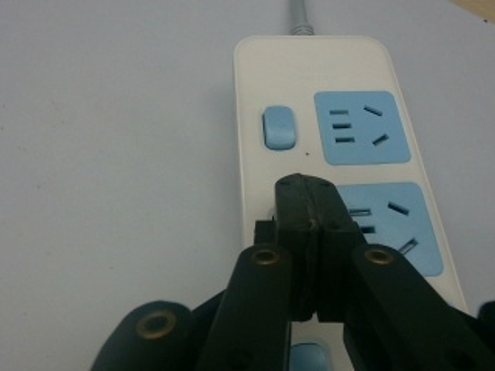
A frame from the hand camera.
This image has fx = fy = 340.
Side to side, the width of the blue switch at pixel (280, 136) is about 1.2cm.
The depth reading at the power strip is 12.9cm.
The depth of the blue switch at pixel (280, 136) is 12.4cm.
